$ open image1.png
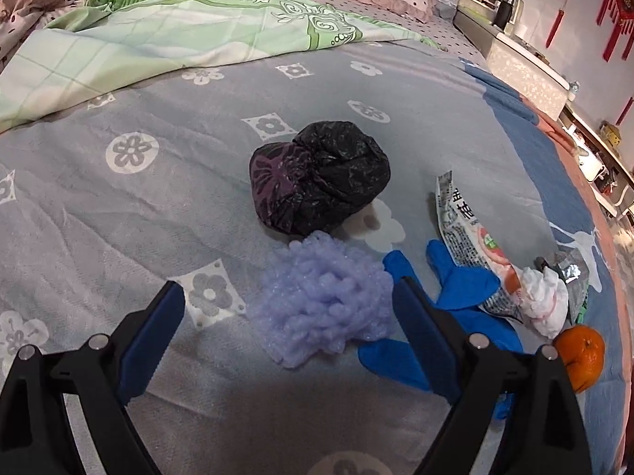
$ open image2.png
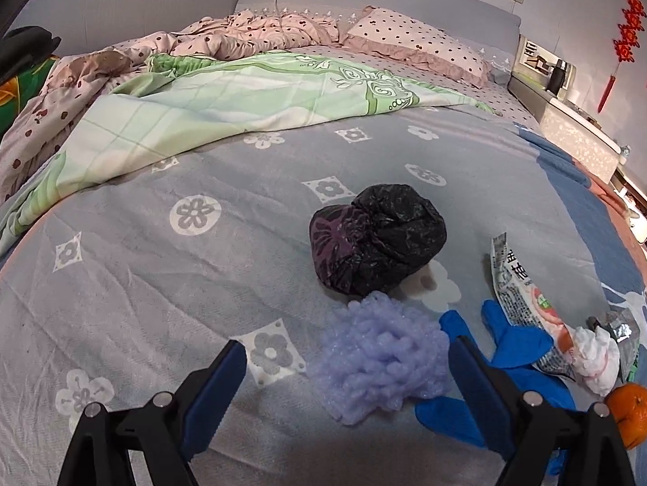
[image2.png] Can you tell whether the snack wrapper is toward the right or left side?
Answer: right
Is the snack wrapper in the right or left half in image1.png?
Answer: right
